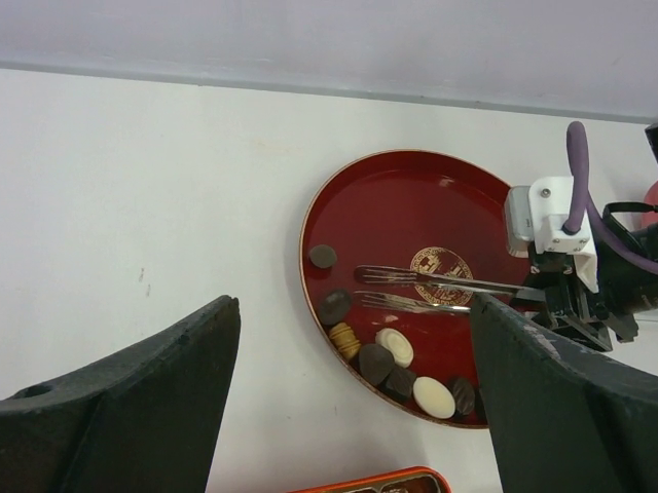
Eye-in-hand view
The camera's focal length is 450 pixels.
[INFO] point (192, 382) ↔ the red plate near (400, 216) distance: 39 centimeters
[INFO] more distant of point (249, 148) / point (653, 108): point (653, 108)
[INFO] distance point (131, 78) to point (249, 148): 16 centimeters
